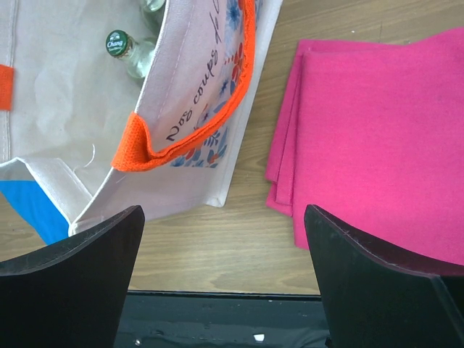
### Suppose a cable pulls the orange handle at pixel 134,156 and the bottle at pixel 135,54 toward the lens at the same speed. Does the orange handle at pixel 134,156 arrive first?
yes

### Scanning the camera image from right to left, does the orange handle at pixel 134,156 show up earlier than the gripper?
no

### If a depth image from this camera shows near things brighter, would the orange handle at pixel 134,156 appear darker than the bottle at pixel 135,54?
no

